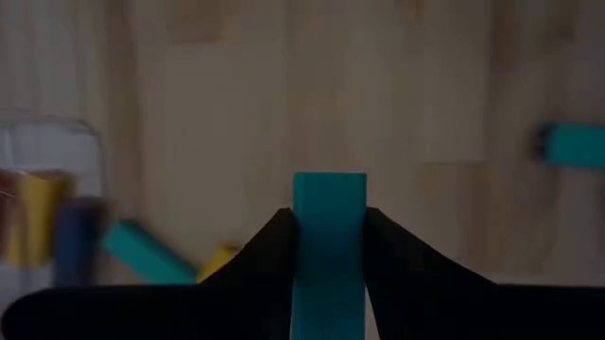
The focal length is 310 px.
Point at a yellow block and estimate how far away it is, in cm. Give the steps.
Location: (43, 185)
Edge pixels: (28, 265), (45, 172)
Size in the image = √((45 - 28)² + (265 - 172)²) = 95 px
Real size ≈ 7.5 cm
Distance = focal length · real size / size in the image = 310 · 7.5 / 95 = 24.5 cm
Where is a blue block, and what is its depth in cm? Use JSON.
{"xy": [328, 303], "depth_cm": 9.1}
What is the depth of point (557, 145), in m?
0.184
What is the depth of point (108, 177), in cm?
24.1
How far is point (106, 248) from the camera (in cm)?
23.2
